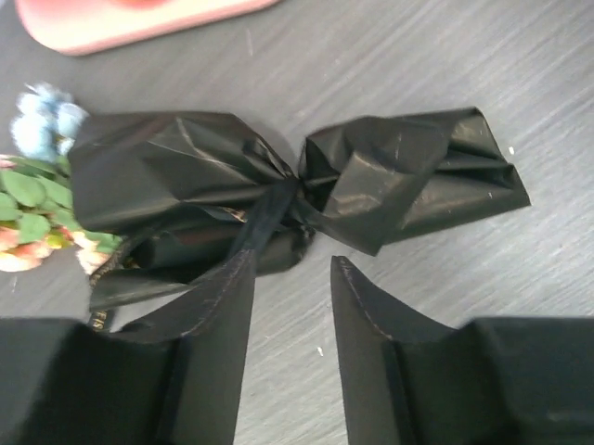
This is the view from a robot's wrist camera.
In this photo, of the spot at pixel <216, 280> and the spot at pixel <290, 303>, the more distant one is the spot at pixel <290, 303>.
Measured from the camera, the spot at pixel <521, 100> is twenty-nine centimetres away.
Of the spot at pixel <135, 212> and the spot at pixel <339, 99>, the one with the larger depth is the spot at pixel <339, 99>.
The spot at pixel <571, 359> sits three centimetres from the camera.
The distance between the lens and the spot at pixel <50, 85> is forty-five centimetres.
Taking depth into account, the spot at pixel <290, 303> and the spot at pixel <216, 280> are twenty-four centimetres apart.
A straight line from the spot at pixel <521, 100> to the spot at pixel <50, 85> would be fifty-two centimetres long.
